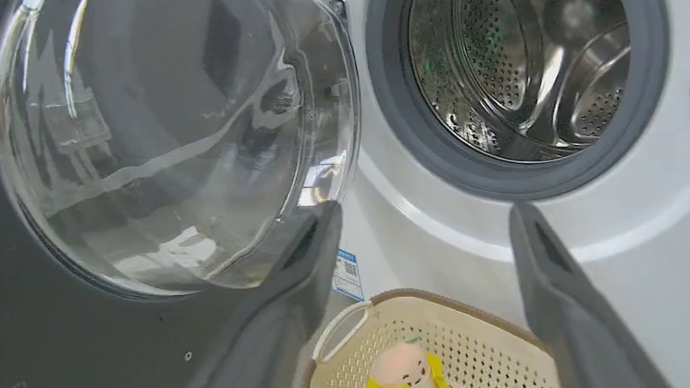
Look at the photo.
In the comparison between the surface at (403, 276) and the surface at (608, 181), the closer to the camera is the surface at (608, 181).
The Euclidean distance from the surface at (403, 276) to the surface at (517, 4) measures 52.8 cm.
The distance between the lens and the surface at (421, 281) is 63.8 cm.
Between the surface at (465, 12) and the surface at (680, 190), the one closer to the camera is the surface at (680, 190).
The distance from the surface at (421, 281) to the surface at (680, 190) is 37.5 cm.
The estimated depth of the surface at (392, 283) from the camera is 69.3 cm.
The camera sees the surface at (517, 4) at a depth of 71.9 cm.
